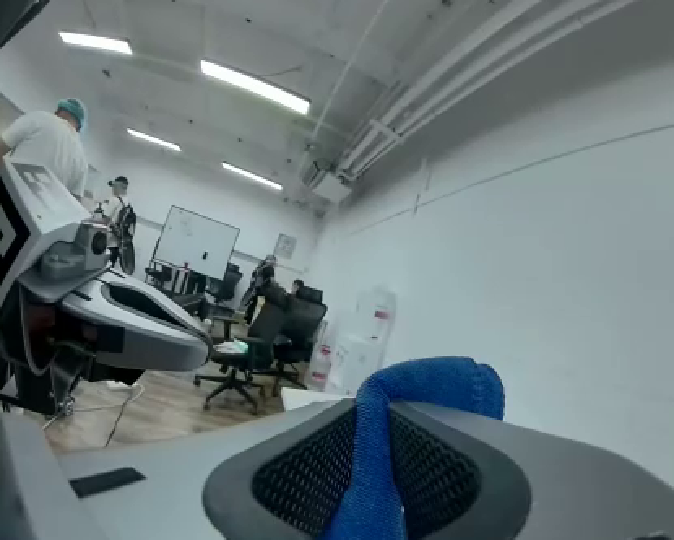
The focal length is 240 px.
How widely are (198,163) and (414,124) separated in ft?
17.27

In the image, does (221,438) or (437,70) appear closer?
(221,438)

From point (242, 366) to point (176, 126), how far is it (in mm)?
5246

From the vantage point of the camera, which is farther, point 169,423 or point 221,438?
point 169,423

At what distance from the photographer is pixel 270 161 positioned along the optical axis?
16.238ft

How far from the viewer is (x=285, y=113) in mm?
3391

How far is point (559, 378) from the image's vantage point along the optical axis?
66.3cm

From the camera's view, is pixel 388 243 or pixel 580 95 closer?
pixel 580 95

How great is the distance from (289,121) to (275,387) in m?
3.61

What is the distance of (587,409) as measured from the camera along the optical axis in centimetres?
51.9

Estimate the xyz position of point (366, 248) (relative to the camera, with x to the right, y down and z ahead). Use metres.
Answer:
(0.360, -0.276, 3.059)

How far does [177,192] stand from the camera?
5.15 meters

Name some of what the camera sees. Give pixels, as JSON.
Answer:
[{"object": "cloth", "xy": [384, 475]}]

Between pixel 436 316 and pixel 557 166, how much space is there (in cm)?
112.7

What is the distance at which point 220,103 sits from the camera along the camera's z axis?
3586mm

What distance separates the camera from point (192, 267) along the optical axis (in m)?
3.91

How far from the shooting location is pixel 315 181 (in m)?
4.10

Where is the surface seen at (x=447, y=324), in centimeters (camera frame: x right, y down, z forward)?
(66.2, 33.3, 136.8)
